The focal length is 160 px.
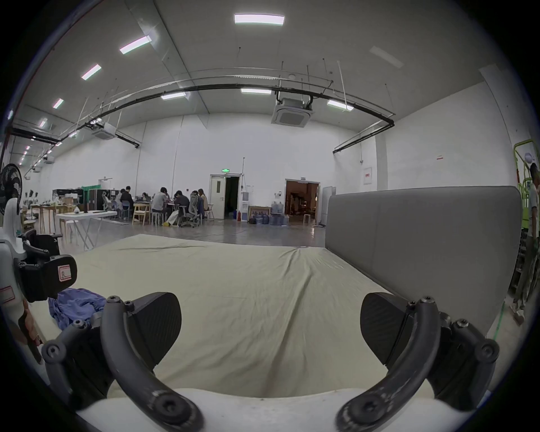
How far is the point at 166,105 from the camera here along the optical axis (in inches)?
206.22

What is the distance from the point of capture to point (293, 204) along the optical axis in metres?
8.248

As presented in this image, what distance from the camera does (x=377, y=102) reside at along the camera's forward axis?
4084 mm

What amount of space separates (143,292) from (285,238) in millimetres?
3989

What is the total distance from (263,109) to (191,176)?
464.4 cm

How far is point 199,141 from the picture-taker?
6.691m

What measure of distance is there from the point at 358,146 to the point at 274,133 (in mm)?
4679

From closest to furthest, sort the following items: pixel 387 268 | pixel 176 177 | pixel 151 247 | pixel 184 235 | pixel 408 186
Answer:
pixel 387 268 → pixel 151 247 → pixel 184 235 → pixel 408 186 → pixel 176 177

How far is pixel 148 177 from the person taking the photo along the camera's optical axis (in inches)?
257.21

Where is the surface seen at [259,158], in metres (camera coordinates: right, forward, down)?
(-0.468, 7.054, -2.671)

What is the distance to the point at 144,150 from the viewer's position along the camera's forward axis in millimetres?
6367

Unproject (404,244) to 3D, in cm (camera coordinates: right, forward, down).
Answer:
(59.8, 53.5, 12.6)

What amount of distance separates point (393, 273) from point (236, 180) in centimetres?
737.7

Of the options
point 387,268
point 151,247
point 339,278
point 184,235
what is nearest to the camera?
point 387,268

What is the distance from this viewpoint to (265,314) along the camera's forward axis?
500 millimetres

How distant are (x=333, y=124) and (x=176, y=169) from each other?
8206mm

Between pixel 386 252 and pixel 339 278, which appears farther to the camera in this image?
pixel 339 278

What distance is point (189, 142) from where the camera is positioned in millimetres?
6633

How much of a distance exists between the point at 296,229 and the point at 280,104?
4.311 metres

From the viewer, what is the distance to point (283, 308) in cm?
53.7

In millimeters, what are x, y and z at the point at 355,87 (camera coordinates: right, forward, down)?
(2917, 3719, -4367)

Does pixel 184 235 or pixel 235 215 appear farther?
pixel 235 215

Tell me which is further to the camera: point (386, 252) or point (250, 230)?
point (250, 230)
